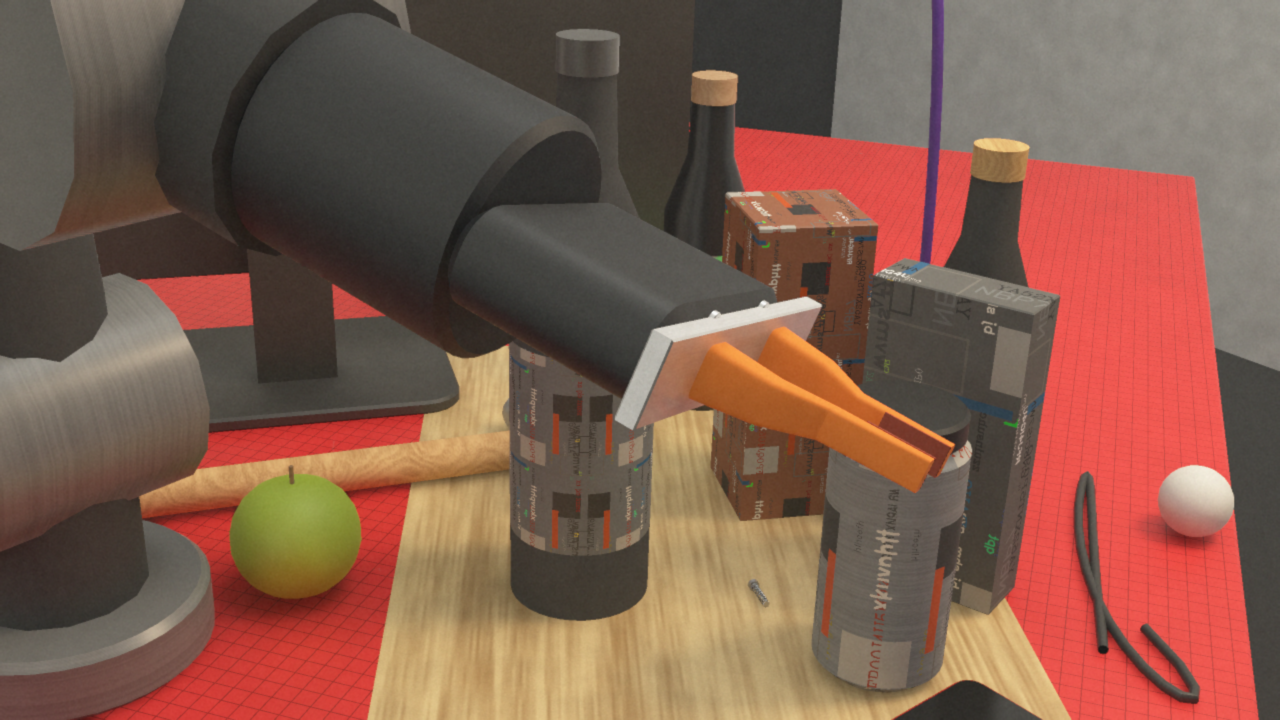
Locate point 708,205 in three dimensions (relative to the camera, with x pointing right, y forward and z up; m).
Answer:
(0.046, 0.935, 0.103)

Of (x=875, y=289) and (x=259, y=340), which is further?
(x=259, y=340)

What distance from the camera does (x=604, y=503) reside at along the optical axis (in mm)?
719

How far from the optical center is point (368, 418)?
0.96 meters

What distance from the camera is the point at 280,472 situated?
2.755 ft

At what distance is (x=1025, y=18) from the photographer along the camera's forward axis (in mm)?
3509

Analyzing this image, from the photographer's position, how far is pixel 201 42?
383mm

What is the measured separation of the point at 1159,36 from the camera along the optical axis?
3.22m

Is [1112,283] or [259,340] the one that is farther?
[1112,283]

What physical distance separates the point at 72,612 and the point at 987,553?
0.46 meters

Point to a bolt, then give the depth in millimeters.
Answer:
(758, 592), 766 millimeters

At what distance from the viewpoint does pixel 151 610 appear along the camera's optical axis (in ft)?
2.23

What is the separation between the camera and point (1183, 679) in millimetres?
708

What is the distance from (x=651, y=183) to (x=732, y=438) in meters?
0.26

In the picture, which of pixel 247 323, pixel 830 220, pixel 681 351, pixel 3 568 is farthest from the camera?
pixel 247 323

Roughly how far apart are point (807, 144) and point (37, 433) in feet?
4.00

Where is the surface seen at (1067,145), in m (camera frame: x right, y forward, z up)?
(1.063, 3.489, 0.534)

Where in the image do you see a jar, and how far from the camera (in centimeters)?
[891,554], 65.7 centimeters

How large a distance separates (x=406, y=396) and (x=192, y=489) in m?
0.19
